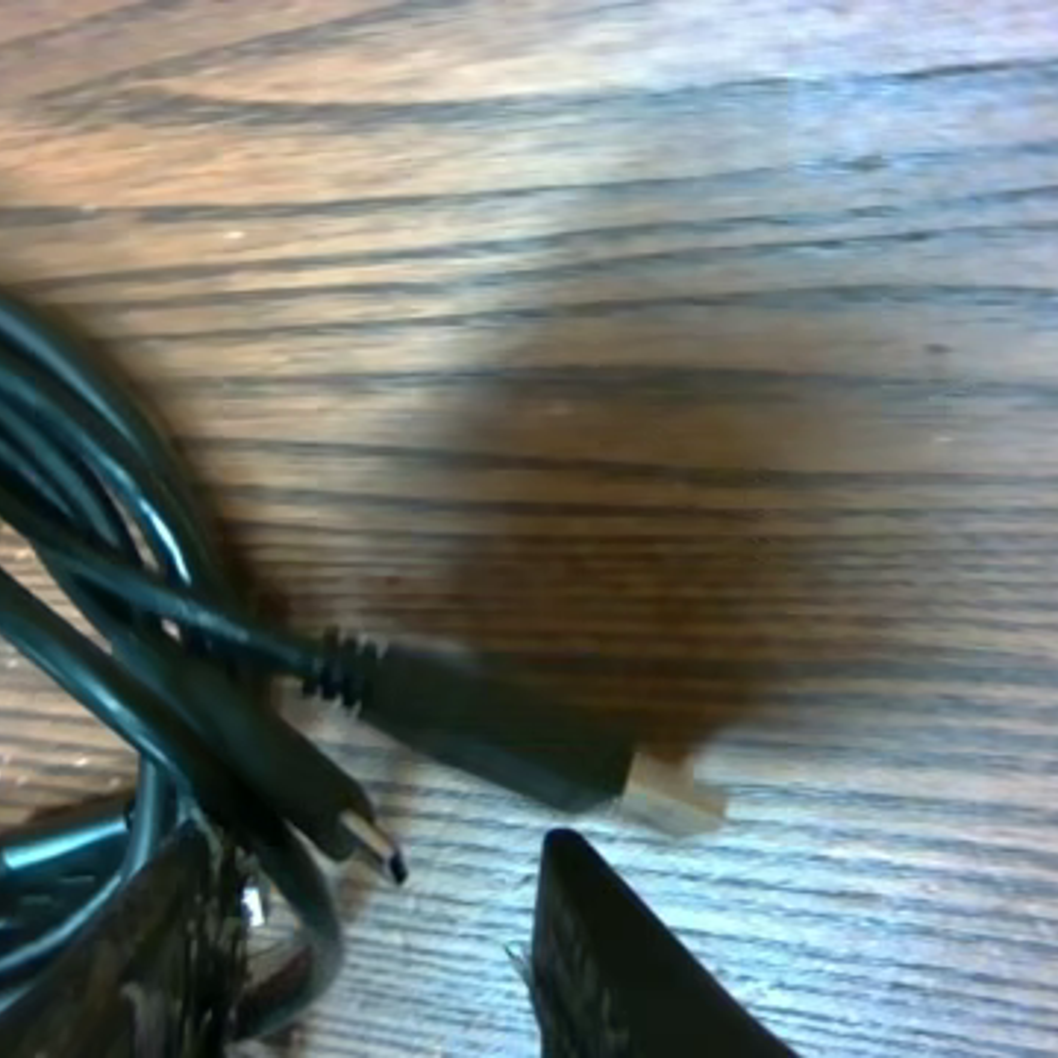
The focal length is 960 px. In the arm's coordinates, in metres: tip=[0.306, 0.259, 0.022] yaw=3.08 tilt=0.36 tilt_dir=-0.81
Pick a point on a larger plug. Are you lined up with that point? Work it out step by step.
Larger plug: pixel (533, 756)
Spot straight below the gripper: (457, 768)
Offset right in the picture: about 0.010 m
Offset up in the picture: about 0.003 m
Picture right, in the arm's axes = (cos(yaw), sin(yaw)) = (cos(3.08), sin(3.08)) = (-0.998, 0.062)
Picture up, in the arm's axes = (-sin(yaw), cos(yaw)) = (-0.062, -0.998)
Move = offset right * picture right + offset up * picture up = 0.010 * (-0.998, 0.062) + 0.003 * (-0.062, -0.998) = (-0.010, -0.002) m
Target = tip + move = (0.306, 0.259) + (-0.010, -0.002) = (0.296, 0.257) m
Distance to move = sqrt((-0.010)^2 + (-0.002)^2) = 0.010 m
Lined up (within 0.02 m)? 0.010 < 0.02, so yes
